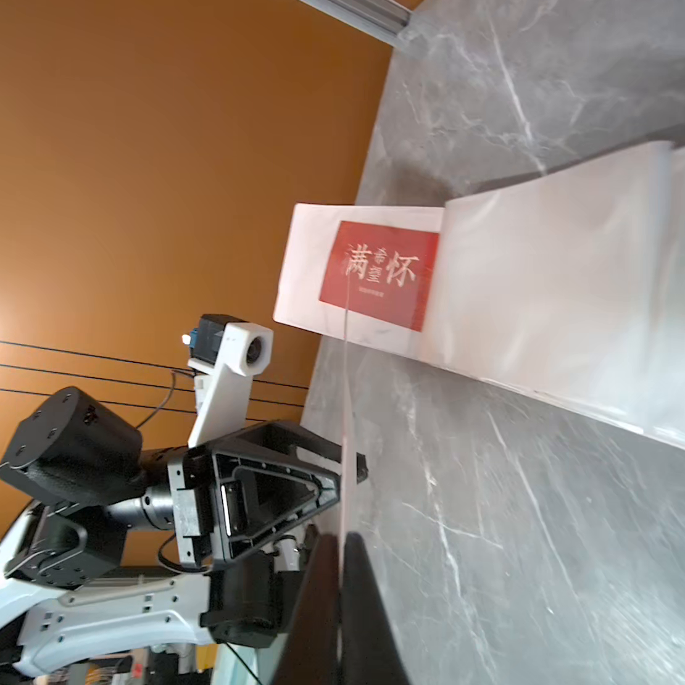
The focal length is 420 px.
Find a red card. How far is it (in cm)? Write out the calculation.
Location: (378, 275)
Edge pixels: (370, 315), (387, 226)
Size in pixels = √((387 − 370)² + (315 − 226)²) = 91 px
Real size ≈ 9.2 cm
Distance = focal length × real size ÷ size in pixels = 420 × 9.2 ÷ 91 = 42.5 cm
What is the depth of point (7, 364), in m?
0.649
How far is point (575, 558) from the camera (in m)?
0.247
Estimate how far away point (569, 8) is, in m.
0.335
